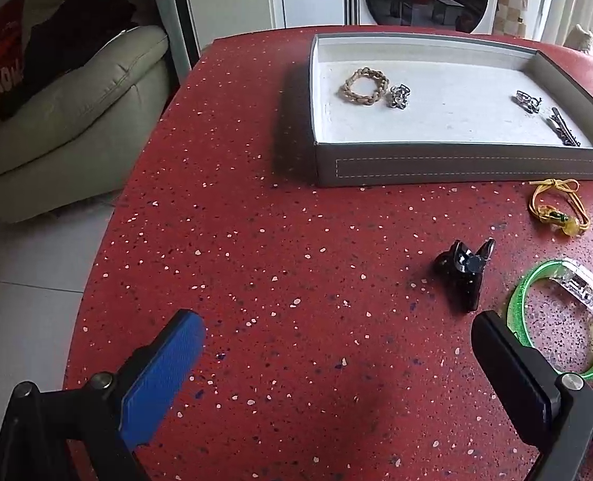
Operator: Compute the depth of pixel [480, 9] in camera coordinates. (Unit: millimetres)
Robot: 878 millimetres
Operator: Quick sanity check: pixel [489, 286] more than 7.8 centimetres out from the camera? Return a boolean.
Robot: True
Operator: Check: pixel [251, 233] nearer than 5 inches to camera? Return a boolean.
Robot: False
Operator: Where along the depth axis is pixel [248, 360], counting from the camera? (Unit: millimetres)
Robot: 154 millimetres
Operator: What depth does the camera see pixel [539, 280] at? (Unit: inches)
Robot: 5.9 inches
